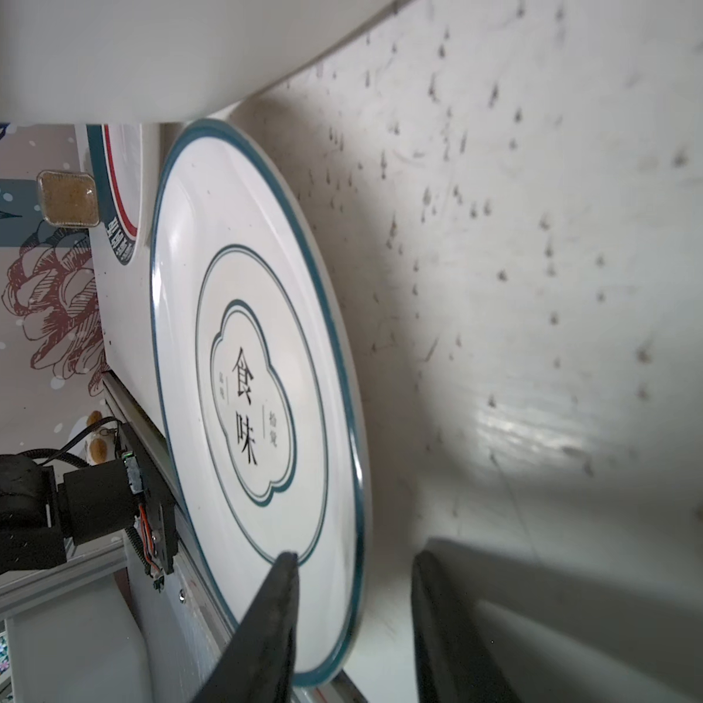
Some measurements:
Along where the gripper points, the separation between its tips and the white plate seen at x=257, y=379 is 6.4cm.
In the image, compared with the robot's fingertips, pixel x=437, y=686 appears lower.
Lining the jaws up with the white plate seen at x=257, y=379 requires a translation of 3.7cm left and 1.2cm up.
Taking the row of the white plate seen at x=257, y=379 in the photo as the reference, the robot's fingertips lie below it.
